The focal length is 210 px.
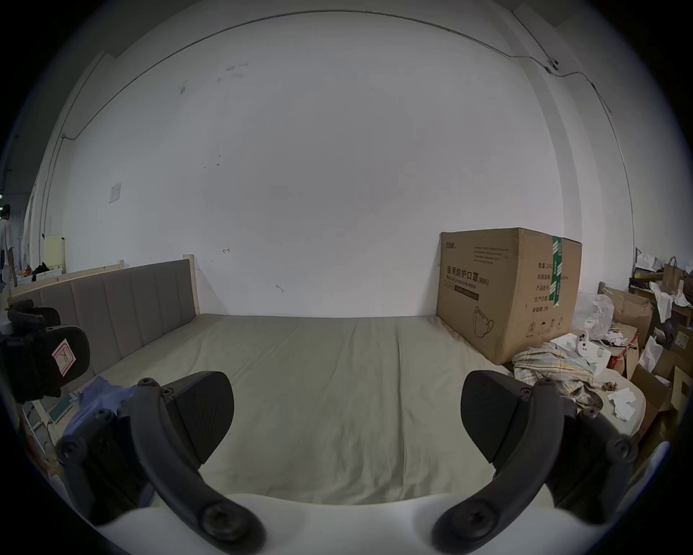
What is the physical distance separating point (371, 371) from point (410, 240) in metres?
0.758

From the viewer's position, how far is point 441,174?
3.386 feet

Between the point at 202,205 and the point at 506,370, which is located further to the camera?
the point at 202,205

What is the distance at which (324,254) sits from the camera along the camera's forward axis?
3.581 ft

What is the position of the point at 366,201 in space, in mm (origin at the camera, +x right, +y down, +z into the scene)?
(111, -413, 1056)

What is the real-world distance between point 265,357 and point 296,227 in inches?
26.77

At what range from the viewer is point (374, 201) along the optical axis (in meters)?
1.057

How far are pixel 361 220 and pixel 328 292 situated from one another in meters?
0.434

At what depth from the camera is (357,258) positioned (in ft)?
3.619

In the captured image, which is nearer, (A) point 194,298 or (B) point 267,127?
(B) point 267,127

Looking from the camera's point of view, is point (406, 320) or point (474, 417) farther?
point (406, 320)

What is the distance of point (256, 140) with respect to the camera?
958 millimetres

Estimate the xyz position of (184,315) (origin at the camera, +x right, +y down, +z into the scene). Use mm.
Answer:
(-930, 219, 932)

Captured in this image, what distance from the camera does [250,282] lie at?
3.592 feet

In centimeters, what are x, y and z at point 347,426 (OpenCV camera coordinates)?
(0.2, 33.9, 38.9)

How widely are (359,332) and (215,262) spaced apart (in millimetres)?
924

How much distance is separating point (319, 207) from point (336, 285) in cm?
43.4

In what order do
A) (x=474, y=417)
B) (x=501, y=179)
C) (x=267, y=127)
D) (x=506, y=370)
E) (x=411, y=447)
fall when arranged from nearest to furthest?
(x=474, y=417)
(x=411, y=447)
(x=506, y=370)
(x=267, y=127)
(x=501, y=179)

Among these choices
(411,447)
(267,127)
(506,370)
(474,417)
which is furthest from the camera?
(267,127)

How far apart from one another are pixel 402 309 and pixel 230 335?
0.926 m

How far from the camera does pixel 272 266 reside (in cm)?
108.9

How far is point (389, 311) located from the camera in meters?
1.156

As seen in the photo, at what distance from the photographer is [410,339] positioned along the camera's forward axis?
83.9cm
